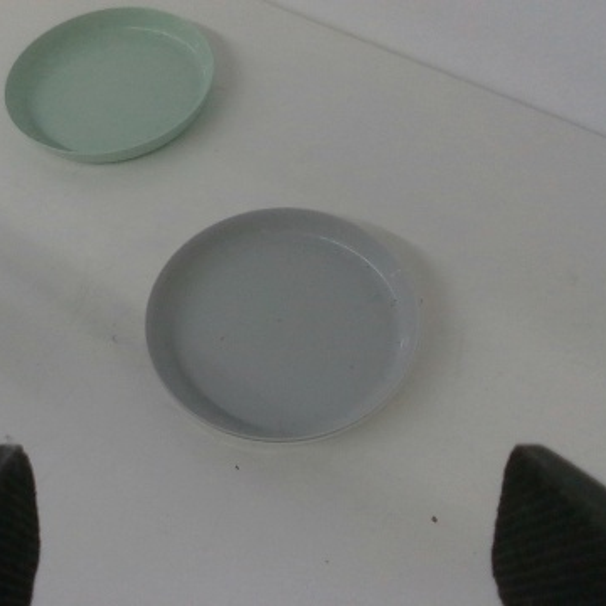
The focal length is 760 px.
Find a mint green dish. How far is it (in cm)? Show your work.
Pixel: (108, 86)
Edges: (5, 85), (209, 85)
Span in pixels = 209 − 5 = 204 px
True span ≈ 18.4 cm
Depth = focal length × true span ÷ span in pixels = 760 × 18.4 ÷ 204 = 68.5 cm
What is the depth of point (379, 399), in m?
0.478
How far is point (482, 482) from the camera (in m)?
0.458
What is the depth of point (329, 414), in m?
0.489
